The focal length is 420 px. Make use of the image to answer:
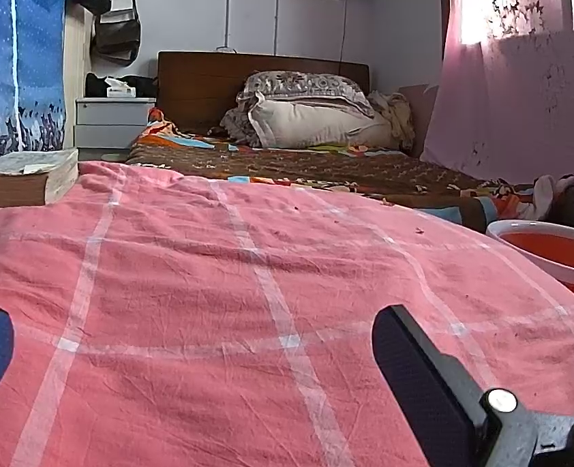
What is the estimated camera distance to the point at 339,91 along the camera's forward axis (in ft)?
7.36

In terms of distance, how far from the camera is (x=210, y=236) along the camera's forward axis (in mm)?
298

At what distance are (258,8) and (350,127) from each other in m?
1.07

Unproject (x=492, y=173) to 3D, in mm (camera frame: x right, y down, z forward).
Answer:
(886, -225, 1618)

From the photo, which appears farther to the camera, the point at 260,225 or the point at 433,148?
the point at 433,148

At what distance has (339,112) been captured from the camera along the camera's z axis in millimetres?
2205

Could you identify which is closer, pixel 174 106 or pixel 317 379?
pixel 317 379

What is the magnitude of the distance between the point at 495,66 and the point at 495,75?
38mm

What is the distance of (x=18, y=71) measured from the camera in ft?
3.42

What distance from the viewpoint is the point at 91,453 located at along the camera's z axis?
11.9 centimetres

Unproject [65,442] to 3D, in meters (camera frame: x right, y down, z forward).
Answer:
(-0.072, 0.076, 0.119)

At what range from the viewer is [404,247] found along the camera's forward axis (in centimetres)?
30.7

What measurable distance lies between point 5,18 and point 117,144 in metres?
1.21

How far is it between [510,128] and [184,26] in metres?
2.03

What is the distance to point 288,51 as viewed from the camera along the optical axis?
261.9 centimetres

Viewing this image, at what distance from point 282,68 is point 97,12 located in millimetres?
1204

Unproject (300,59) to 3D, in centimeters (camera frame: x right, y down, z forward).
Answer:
(12.7, -112.2, 258.7)

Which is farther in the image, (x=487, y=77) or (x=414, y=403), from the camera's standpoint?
(x=487, y=77)

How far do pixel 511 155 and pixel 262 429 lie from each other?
1689mm

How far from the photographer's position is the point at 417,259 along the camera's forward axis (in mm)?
293

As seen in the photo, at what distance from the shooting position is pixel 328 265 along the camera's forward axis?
0.27 metres

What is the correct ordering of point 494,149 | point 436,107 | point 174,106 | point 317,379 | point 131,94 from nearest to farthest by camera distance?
point 317,379 < point 494,149 < point 436,107 < point 131,94 < point 174,106

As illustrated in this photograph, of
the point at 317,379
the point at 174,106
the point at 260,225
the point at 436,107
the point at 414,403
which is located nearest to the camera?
the point at 414,403
